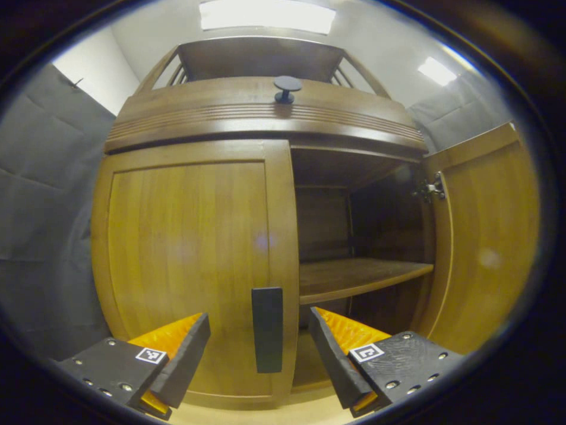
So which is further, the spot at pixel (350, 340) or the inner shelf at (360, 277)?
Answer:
the inner shelf at (360, 277)
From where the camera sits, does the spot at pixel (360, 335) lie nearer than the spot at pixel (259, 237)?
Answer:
yes
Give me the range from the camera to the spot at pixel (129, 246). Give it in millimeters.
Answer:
173 mm
